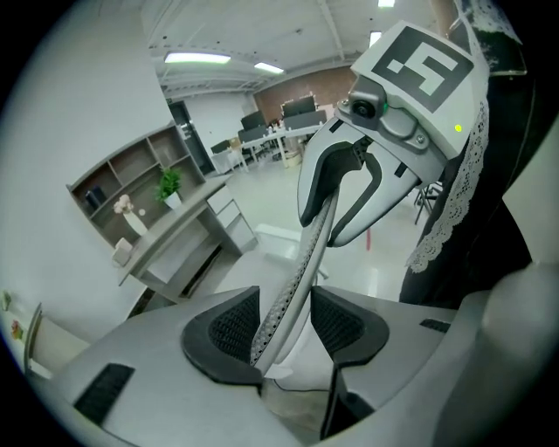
Work out which of the spot at pixel [297, 106] and the spot at pixel [230, 259] is closer to the camera. -> spot at pixel [230, 259]
Estimate how far from the lens the spot at pixel [369, 118] is. Give it in m. Leave out the unit. -> 0.07
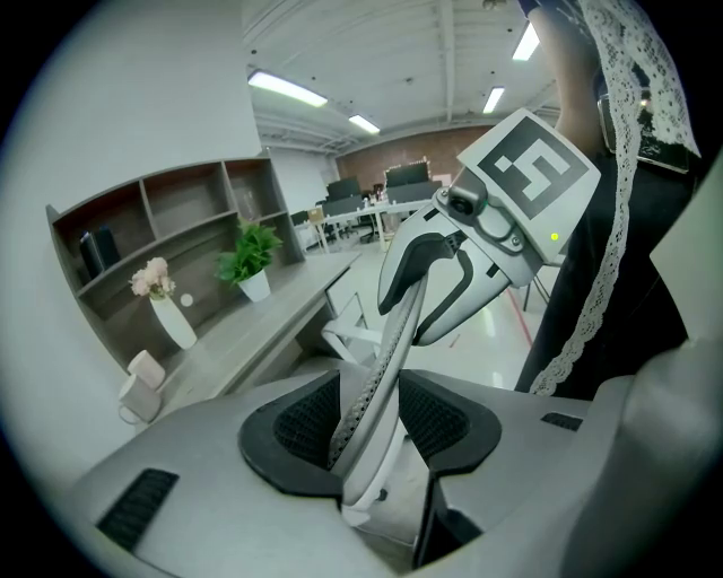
Work out which of the spot at pixel [475, 334] and the spot at pixel [508, 295] is closer to the camera. -> spot at pixel [475, 334]
Estimate how far from the lens the spot at pixel [400, 280] is. Give it in m. Leave out the unit. -> 0.16
